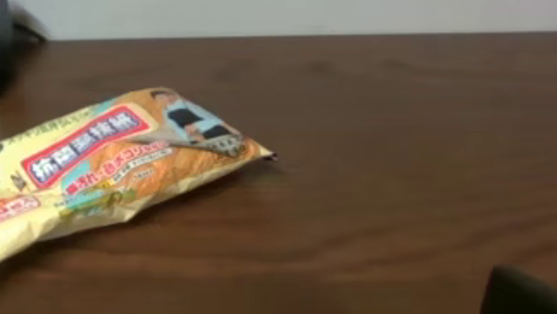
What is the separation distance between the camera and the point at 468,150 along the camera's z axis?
0.443 m

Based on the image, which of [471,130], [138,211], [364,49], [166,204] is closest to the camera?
[138,211]

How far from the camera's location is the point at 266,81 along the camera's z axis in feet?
1.713

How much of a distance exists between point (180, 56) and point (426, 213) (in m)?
0.300

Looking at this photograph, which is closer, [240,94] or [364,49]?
[240,94]

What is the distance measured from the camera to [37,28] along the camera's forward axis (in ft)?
1.878

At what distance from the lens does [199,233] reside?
35.2 centimetres

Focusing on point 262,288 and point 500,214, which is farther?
point 500,214

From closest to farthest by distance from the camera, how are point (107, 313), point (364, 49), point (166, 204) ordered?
point (107, 313), point (166, 204), point (364, 49)

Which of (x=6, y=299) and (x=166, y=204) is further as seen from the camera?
(x=166, y=204)

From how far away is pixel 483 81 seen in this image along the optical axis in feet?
1.764

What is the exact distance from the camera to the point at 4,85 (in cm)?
50.2

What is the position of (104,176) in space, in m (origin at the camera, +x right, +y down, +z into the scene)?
(-0.106, 0.012, 0.329)

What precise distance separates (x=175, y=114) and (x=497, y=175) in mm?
228

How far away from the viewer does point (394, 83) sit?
52.9cm

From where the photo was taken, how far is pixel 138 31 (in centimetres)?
58.7

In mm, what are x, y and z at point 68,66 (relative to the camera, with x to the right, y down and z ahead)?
(-213, -91, 538)

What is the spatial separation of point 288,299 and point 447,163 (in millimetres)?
178

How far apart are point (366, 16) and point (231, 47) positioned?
0.473 feet

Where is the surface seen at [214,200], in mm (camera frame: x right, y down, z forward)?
(-44, 29, 379)

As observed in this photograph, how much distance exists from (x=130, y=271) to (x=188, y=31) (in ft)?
1.109

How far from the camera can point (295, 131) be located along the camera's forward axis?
1.487 ft

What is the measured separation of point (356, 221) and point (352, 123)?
0.120m
